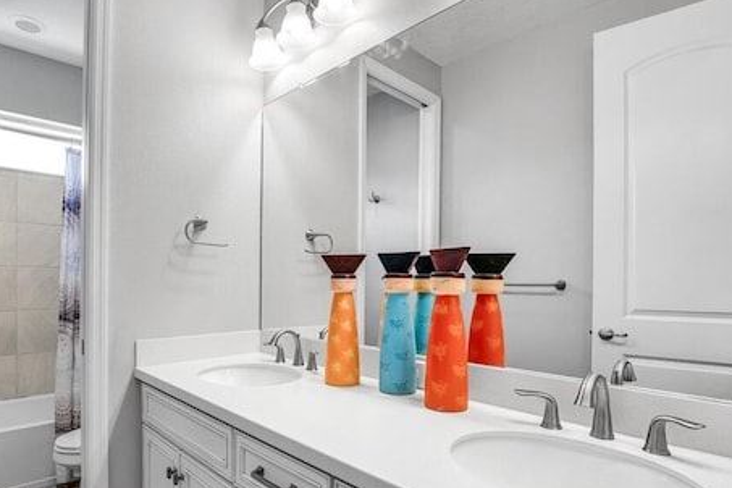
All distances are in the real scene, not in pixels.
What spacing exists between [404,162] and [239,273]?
35.0 inches

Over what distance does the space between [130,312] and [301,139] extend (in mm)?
957

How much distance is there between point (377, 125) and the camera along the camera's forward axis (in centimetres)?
159

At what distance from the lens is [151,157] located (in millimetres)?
1649

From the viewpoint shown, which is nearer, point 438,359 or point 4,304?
point 438,359

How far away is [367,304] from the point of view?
153cm

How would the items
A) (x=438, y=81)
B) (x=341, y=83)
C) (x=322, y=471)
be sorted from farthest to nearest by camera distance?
(x=341, y=83)
(x=438, y=81)
(x=322, y=471)

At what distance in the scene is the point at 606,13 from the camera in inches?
43.7

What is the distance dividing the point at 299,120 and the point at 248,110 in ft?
0.92

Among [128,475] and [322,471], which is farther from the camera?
[128,475]

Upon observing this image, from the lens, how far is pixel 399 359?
123 cm

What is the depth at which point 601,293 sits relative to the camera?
1046 millimetres

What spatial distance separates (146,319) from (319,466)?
106cm

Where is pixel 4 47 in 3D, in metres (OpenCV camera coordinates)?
(-2.32, -1.25, 2.81)

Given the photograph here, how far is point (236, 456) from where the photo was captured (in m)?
1.07

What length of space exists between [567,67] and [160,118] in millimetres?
1370

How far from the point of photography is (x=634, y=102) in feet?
3.40

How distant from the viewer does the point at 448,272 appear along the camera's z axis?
1.15 metres

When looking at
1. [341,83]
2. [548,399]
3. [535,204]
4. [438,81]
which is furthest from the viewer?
[341,83]

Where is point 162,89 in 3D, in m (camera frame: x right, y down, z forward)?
(-0.78, -0.58, 1.71)

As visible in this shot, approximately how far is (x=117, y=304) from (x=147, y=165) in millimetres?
525

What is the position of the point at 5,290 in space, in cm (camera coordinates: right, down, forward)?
(-231, 29, 267)
